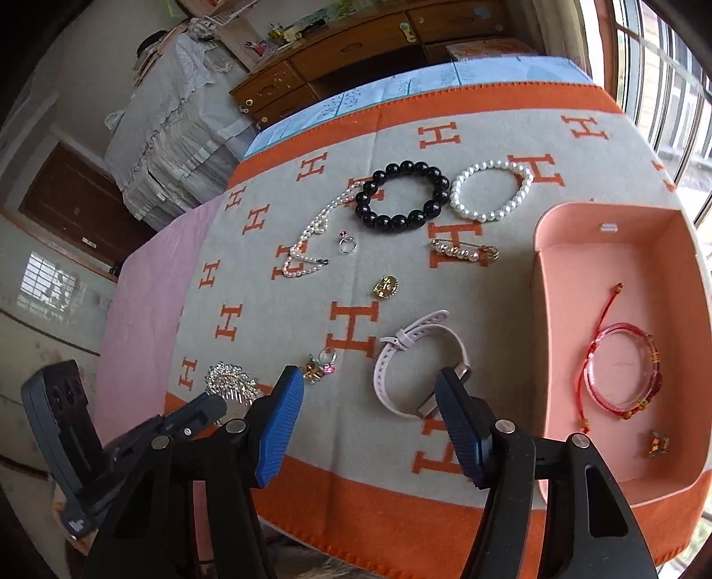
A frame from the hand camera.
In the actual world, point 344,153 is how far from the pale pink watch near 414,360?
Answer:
270 mm
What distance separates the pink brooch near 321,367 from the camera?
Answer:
215 mm
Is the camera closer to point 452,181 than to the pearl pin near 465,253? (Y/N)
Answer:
N
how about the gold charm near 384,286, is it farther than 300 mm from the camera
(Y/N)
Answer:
N
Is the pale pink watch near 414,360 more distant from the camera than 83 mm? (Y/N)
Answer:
Y
